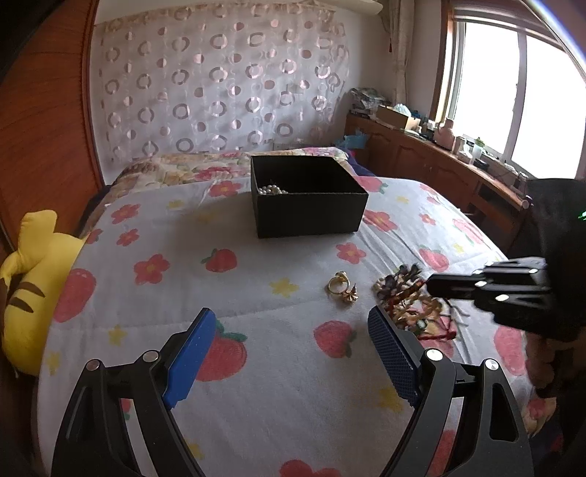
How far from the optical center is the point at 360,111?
182.1cm

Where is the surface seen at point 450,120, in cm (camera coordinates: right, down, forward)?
(114.7, -93.9, 113.6)

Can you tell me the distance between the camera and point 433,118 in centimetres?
142.5

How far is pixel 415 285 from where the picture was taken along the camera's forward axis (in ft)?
0.539

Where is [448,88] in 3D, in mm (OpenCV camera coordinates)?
(1358, -1396, 1222)

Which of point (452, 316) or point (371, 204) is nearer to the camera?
point (452, 316)

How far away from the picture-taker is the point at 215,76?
1371mm

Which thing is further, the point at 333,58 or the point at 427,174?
the point at 333,58

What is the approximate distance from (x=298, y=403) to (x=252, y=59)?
83.17 inches

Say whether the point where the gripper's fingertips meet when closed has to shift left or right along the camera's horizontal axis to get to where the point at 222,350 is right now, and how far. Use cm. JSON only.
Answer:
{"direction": "left", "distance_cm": 5.2}

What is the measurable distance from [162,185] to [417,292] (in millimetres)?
1048

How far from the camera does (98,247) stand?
21.3cm

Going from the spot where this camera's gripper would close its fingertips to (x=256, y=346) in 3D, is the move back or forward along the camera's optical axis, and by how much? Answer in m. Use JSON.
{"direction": "forward", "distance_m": 0.027}

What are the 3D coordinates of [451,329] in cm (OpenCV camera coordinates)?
(15.9, 8.0, 17.4)

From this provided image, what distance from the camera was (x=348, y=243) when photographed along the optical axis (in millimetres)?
261

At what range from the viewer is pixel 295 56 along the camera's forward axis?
142.4cm

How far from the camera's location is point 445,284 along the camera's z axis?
0.149m

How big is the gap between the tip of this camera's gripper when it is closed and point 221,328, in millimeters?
72

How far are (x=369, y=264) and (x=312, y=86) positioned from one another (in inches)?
81.18

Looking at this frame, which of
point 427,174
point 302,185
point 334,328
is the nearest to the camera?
point 334,328

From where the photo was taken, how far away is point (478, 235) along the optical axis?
0.321 m

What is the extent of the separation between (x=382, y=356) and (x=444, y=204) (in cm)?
44.3

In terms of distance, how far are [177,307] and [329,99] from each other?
7.282 feet

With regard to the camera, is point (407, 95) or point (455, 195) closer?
point (455, 195)

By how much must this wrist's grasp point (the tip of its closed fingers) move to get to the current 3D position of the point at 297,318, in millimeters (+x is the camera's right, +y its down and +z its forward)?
(4, 22, 49)

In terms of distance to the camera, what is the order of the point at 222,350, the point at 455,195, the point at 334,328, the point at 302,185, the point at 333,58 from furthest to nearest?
the point at 333,58
the point at 455,195
the point at 302,185
the point at 334,328
the point at 222,350

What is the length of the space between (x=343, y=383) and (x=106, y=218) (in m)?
0.378
